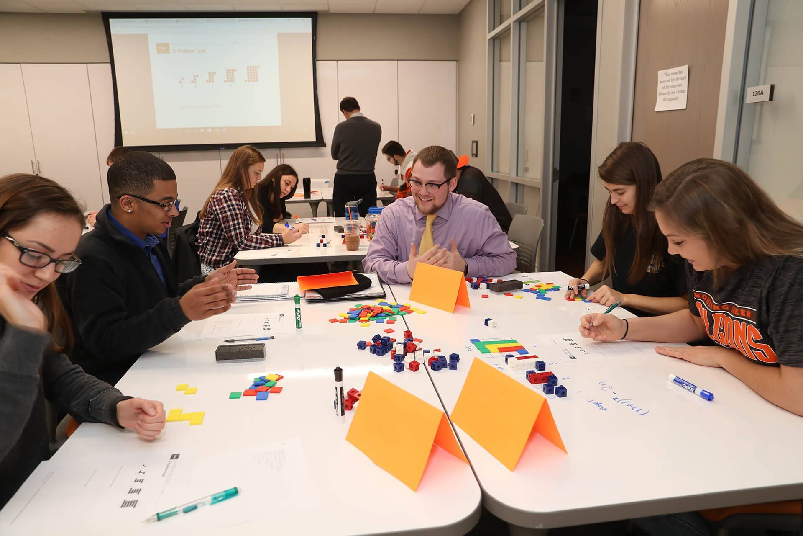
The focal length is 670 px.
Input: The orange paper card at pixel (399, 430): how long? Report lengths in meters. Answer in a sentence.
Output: The real-world length of the orange paper card at pixel (399, 430) comes to approximately 0.21 m.
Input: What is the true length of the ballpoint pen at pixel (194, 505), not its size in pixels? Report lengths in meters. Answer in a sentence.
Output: In the real world, the longest dimension of the ballpoint pen at pixel (194, 505) is about 0.16 m.
